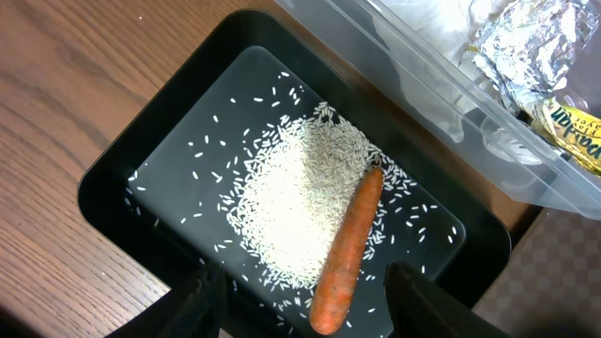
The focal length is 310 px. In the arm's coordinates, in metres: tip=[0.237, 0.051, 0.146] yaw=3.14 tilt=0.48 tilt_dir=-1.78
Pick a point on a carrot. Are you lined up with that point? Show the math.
Carrot: pixel (346, 248)
Spot straight below the gripper: (281, 213)
Offset right in the image ~ 0.048 m
Offset up in the image ~ -0.023 m
Image right, in the arm's axes = (cos(yaw), sin(yaw)) = (cos(3.14), sin(3.14)) = (-1.000, 0.002)
Image up, in the arm's axes = (-sin(yaw), cos(yaw)) = (-0.002, -1.000)
Move = offset right * image right + offset up * image up = 0.048 * (-1.000, 0.002) + (-0.023) * (-0.002, -1.000) = (-0.048, 0.023) m
Target = tip + move = (0.237, 0.051) + (-0.048, 0.023) = (0.189, 0.074) m
Length of the move = sqrt((-0.048)**2 + 0.023**2) = 0.053 m
Lined up (within 0.02 m)? 0.053 >= 0.02, so no
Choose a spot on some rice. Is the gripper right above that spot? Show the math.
Rice: pixel (292, 216)
Spot straight below the gripper: (281, 213)
Offset right in the image ~ 0.009 m
Offset up in the image ~ -0.002 m
Image right, in the arm's axes = (cos(yaw), sin(yaw)) = (cos(3.14), sin(3.14)) = (-1.000, 0.002)
Image up, in the arm's axes = (-sin(yaw), cos(yaw)) = (-0.002, -1.000)
Move = offset right * image right + offset up * image up = 0.009 * (-1.000, 0.002) + (-0.002) * (-0.002, -1.000) = (-0.009, 0.002) m
Target = tip + move = (0.237, 0.051) + (-0.009, 0.002) = (0.228, 0.053) m
Length of the move = sqrt((-0.009)**2 + 0.002**2) = 0.009 m
Lined up (within 0.02 m)? 0.009 < 0.02, so yes
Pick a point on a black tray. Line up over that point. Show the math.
Black tray: pixel (123, 178)
Spot straight below the gripper: (281, 213)
Offset right in the image ~ -0.123 m
Offset up in the image ~ 0.027 m
Image right, in the arm's axes = (cos(yaw), sin(yaw)) = (cos(3.14), sin(3.14)) = (-1.000, 0.002)
Image up, in the arm's axes = (-sin(yaw), cos(yaw)) = (-0.002, -1.000)
Move = offset right * image right + offset up * image up = -0.123 * (-1.000, 0.002) + 0.027 * (-0.002, -1.000) = (0.123, -0.027) m
Target = tip + move = (0.237, 0.051) + (0.123, -0.027) = (0.360, 0.024) m
Length of the move = sqrt(0.123**2 + (-0.027)**2) = 0.126 m
Lined up already (within 0.02 m)? 0.126 >= 0.02, so no
